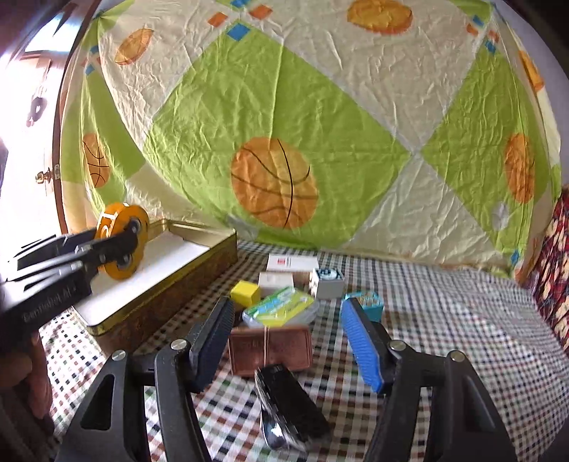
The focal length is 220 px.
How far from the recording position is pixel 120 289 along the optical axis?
248 mm

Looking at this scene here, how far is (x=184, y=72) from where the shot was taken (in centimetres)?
29.0

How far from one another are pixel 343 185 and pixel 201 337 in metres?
0.319

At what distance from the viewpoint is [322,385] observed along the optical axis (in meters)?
0.164

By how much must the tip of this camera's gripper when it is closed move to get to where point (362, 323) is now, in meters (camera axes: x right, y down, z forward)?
(0.033, -0.001, -0.039)

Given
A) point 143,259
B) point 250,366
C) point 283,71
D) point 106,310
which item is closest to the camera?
point 250,366

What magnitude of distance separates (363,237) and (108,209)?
369 mm

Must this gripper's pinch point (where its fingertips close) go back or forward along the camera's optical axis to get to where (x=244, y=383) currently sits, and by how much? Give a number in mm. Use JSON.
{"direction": "forward", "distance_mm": 32}

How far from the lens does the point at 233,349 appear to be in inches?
6.60

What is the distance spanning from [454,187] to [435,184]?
0.044 metres

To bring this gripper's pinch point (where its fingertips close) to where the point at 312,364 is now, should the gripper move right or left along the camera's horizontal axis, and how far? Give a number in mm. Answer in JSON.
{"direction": "right", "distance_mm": 24}

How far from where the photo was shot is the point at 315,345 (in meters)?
0.211

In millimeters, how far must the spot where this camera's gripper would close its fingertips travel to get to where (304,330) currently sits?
66

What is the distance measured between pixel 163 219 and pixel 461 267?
64.0 cm

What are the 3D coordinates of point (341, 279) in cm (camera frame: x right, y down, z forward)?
(7.2, 4.6, 28.0)

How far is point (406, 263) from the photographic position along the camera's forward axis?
1.237 ft

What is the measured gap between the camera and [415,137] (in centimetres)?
28.8

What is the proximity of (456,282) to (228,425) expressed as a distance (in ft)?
1.353

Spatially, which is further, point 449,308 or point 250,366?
point 449,308

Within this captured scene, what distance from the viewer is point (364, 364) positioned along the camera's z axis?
78 millimetres

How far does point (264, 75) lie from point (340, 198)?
0.250m

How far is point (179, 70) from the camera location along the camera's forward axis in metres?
0.288

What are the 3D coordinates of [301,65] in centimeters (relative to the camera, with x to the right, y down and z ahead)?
(2.4, -29.6, 27.2)

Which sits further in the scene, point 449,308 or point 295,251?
point 295,251

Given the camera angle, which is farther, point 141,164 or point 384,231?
point 141,164

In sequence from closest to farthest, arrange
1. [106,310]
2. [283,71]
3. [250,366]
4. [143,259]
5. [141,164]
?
[250,366] → [106,310] → [283,71] → [143,259] → [141,164]

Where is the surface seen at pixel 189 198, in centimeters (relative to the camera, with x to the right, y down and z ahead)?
(-20.0, -9.4, 41.2)
